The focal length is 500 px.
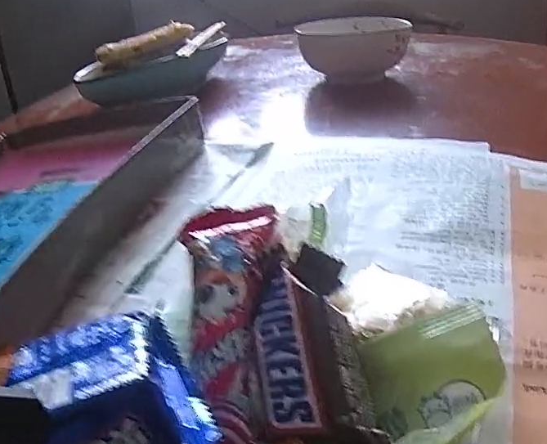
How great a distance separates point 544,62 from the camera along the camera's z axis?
573mm

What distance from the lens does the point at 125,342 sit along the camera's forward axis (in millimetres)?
151

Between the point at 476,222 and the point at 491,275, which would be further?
the point at 476,222

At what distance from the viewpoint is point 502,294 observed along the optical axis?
194 mm

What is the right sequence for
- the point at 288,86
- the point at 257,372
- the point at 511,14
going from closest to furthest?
the point at 257,372 → the point at 288,86 → the point at 511,14

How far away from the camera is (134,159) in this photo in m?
0.30

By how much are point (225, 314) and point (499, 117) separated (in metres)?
0.32

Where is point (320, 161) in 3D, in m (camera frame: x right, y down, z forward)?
(0.029, -0.040, 0.328)

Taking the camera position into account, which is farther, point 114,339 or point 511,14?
point 511,14

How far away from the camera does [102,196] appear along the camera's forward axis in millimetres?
273

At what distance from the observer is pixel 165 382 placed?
0.14 meters

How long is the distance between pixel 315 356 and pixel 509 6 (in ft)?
4.40

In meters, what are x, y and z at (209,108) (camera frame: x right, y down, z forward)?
(-0.066, -0.115, 0.492)

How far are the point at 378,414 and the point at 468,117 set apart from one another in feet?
1.05

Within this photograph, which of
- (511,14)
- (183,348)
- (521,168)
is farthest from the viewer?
(511,14)

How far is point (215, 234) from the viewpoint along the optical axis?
0.621 feet

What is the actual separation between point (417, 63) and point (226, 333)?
0.49 m

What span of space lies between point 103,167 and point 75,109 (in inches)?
13.11

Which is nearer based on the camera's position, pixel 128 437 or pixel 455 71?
pixel 128 437

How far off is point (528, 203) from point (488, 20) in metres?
1.17

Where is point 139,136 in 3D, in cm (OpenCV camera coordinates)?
(-10.9, -7.3, 39.6)

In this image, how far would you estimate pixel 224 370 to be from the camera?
5.70 inches

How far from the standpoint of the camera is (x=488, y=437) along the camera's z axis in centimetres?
13.8
